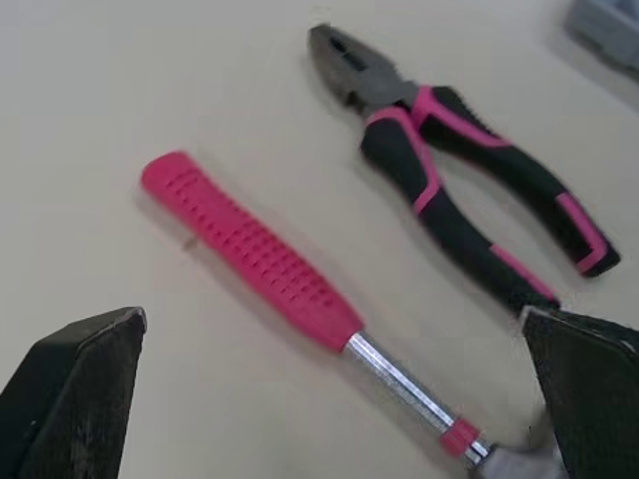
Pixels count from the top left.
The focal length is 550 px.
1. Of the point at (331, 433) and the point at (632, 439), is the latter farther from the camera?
no
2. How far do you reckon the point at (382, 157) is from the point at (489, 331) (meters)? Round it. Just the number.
0.08
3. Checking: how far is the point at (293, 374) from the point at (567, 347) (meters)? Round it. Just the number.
0.11
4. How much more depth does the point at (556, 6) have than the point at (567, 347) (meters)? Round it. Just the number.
0.18
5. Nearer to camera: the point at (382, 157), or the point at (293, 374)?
point at (293, 374)
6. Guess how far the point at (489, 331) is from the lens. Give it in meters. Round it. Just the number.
0.20
